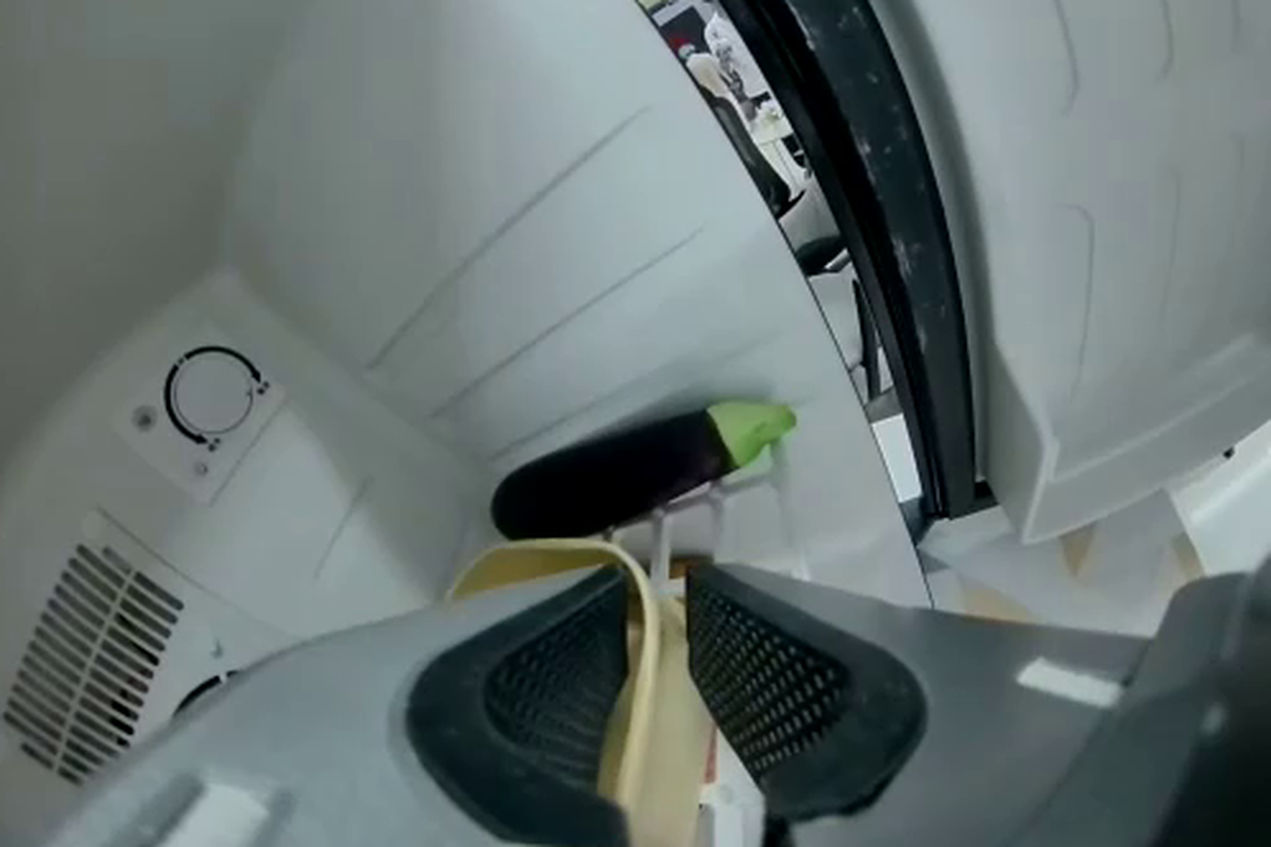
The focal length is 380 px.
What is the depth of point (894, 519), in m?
0.220
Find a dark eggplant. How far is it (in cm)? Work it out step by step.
Pixel: (618, 475)
Opposite edges: (628, 427), (660, 508)
Apparent size = sqrt((660 - 628)**2 + (508 - 427)**2) = 87 px
Actual size ~ 3.8 cm
Depth = focal length * actual size / apparent size = 380 * 3.8 / 87 = 16.6 cm
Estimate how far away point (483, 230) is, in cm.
12.7
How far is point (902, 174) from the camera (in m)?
0.100
